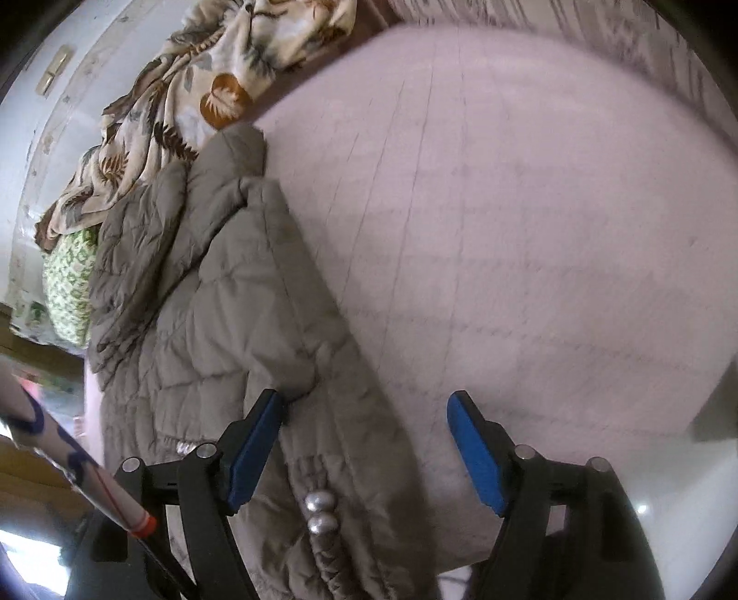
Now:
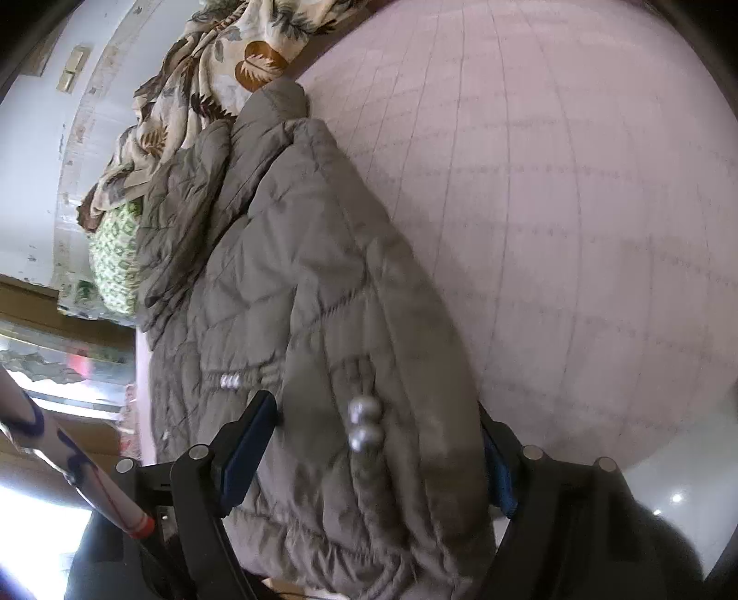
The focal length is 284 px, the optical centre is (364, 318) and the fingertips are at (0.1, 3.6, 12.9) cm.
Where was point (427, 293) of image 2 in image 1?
[374, 396]
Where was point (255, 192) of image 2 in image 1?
[206, 251]
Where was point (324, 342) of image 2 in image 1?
[278, 435]
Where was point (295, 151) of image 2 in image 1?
[249, 220]
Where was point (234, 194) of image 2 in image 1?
[186, 249]
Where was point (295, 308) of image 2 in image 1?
[248, 395]
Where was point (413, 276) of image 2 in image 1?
[360, 382]
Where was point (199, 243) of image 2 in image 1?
[150, 295]
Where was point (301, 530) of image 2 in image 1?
[270, 589]
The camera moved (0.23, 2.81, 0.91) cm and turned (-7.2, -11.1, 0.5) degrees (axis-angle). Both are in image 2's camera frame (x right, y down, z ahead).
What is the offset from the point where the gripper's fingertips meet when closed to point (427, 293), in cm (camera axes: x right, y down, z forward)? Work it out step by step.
Match in image 1: (374, 396)
Lens distortion: small
Without the rotation = (374, 396) rotated by (7.2, 11.1, -0.5) degrees = (430, 360)
Parallax in y = 360 - 293 = 67 px
Pixels from centre = 360 - 318 = 42 px
Depth = (focal length * move down - pixels from centre * move ahead) / parallax = (284 * 2.81 - 42 * 0.91) / 67 = (798.04 - 38.22) / 67 = 759.82 / 67 = 11.3 cm
Right of the camera = (x - centre x) * depth / focal length = (427 - 364) * 11.3 / 284 = 2.5 cm
Down from the camera = (y - centre y) * depth / focal length = (293 - 318) * 11.3 / 284 = -1.0 cm
From the fingertips = (right, down, depth) - fingertips = (2.5, -1.0, 11.3) - (0.1, 3.6, 12.9) = (2.4, -4.6, -1.6) cm
Would the fingertips close on that exact spot? no
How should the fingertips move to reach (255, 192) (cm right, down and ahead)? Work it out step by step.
Match in image 1: (206, 251)
Lens distortion: too large to triangulate
Depth by eye: about 24.8 cm
Right of the camera: about -10.9 cm
Down from the camera: about -12.6 cm
From the fingertips = (right, down, depth) - fingertips = (-10.9, -12.6, 24.8) - (0.1, 3.6, 12.9) = (-11.0, -16.2, 11.9) cm
Would the fingertips close on that exact spot? no
